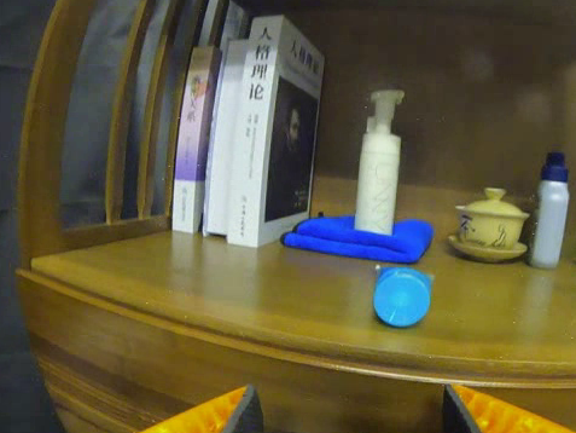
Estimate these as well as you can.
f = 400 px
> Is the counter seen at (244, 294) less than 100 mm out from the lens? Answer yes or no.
No.
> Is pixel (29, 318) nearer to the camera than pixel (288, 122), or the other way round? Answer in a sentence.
From the camera's viewpoint, the closer of pixel (288, 122) and pixel (29, 318) is pixel (29, 318).
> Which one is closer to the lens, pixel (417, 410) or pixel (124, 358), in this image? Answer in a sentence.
Measured from the camera, the closer of pixel (417, 410) and pixel (124, 358) is pixel (417, 410).
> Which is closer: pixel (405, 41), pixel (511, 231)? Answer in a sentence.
Between pixel (405, 41) and pixel (511, 231), the lens is nearest to pixel (511, 231).
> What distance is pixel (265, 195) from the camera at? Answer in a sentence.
The camera sees pixel (265, 195) at a depth of 392 mm.
